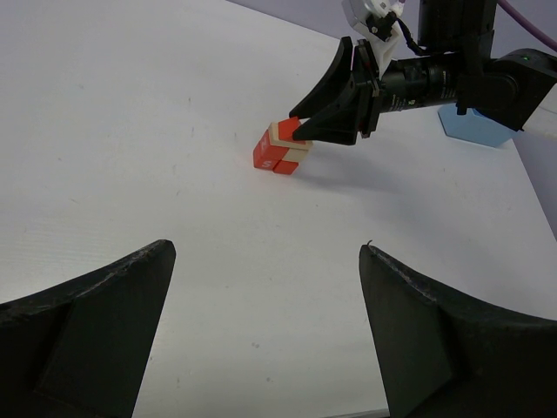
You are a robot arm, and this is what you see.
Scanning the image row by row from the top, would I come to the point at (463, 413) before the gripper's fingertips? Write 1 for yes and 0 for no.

0

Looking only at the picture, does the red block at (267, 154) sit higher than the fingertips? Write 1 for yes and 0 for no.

1

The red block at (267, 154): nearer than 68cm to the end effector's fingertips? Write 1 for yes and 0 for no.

1

